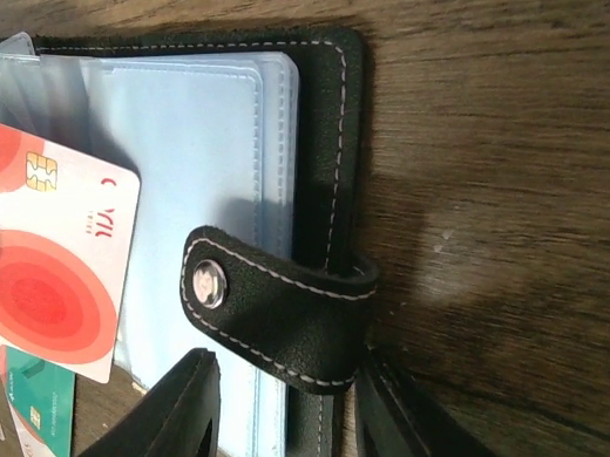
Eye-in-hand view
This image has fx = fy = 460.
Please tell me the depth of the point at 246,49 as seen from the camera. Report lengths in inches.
3.5 in

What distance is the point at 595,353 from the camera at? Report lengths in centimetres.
7.4 cm

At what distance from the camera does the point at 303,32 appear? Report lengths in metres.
0.084 m

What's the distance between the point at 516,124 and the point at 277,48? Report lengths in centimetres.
4.5 cm

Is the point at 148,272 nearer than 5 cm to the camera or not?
nope

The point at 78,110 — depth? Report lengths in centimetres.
11.6 cm

